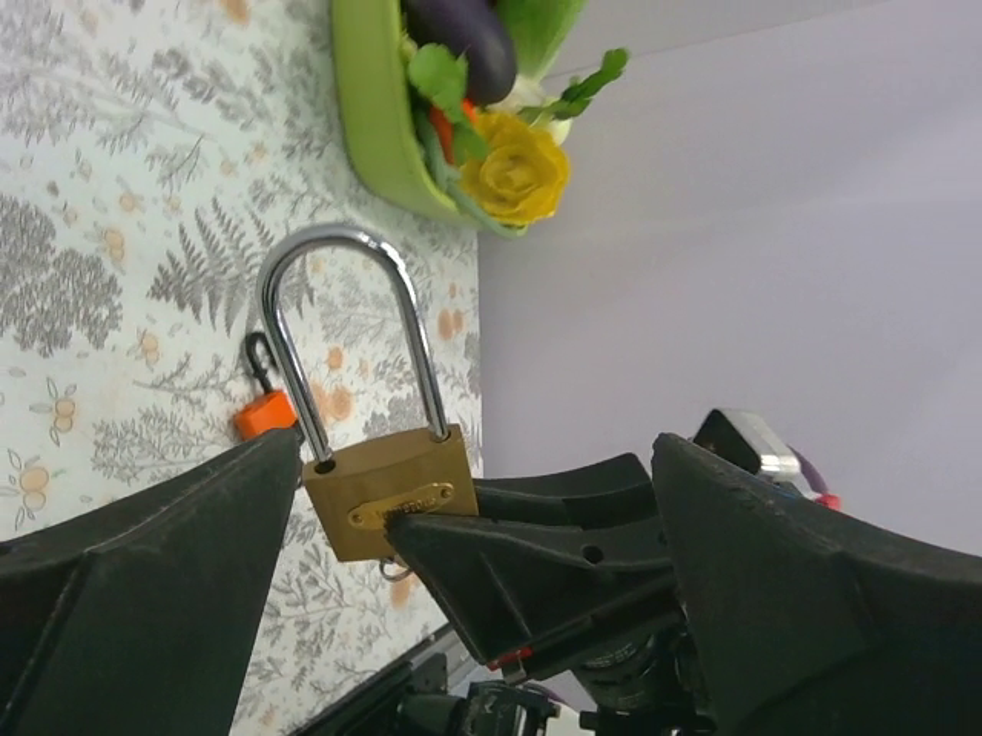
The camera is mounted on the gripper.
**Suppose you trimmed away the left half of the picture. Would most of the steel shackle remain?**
no

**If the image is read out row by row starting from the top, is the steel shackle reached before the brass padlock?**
yes

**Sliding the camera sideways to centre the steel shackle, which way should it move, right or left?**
left

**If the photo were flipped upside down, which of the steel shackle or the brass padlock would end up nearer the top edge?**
the brass padlock

